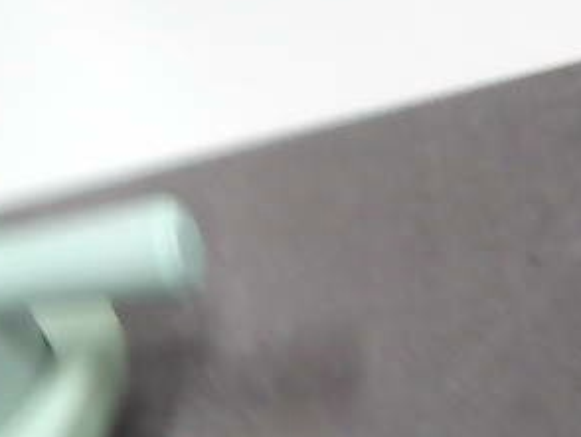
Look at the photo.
The direct distance between the surface at <433, 111> and the surface at <538, 155> works out to 13.8 centimetres.
Measured from the camera, the closer of the surface at <275, 356> and the surface at <532, 89> is the surface at <275, 356>.
The camera is separated from the surface at <68, 135> by 74.9 centimetres.
